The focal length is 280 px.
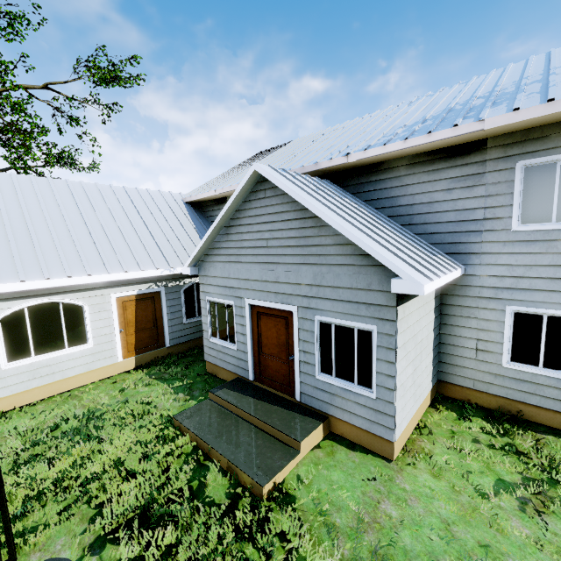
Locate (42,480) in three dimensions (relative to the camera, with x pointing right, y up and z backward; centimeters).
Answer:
(-417, -351, -491)

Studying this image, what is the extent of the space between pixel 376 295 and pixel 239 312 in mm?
3872

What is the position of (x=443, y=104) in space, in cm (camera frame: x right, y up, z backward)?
(472, 507, -809)

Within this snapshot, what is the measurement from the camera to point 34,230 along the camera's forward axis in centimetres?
812

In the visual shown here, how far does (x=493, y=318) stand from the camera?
6.30 m

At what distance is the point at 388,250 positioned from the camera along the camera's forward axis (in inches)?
191

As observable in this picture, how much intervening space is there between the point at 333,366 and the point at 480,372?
12.3ft

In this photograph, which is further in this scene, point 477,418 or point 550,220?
point 477,418

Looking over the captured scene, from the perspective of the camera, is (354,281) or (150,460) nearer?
(354,281)

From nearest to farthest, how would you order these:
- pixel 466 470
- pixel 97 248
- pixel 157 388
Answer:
pixel 466 470 < pixel 157 388 < pixel 97 248

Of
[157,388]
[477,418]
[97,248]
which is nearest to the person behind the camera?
[477,418]

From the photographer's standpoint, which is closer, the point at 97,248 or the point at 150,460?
the point at 150,460

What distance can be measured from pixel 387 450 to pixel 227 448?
302 centimetres

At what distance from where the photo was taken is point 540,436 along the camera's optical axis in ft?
18.8

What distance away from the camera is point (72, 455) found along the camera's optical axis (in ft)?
18.5

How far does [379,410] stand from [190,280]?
26.9 ft

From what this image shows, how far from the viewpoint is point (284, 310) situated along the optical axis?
653 cm

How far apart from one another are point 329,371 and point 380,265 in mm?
2513

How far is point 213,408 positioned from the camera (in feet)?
22.5

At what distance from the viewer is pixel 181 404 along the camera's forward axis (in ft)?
24.1

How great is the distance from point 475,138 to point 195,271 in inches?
307

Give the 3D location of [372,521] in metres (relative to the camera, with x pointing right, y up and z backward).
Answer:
(1.34, -3.54, -4.11)

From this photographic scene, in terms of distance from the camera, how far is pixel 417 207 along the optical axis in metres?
7.08
